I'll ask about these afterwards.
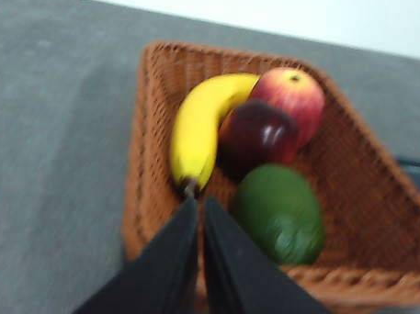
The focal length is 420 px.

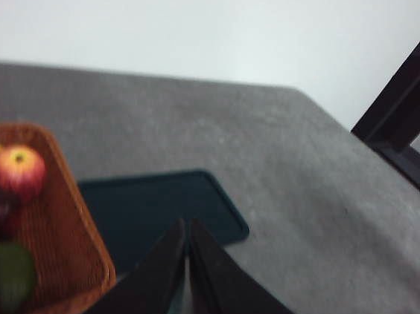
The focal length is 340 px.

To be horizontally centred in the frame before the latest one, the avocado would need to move left.
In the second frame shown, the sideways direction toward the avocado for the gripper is left.
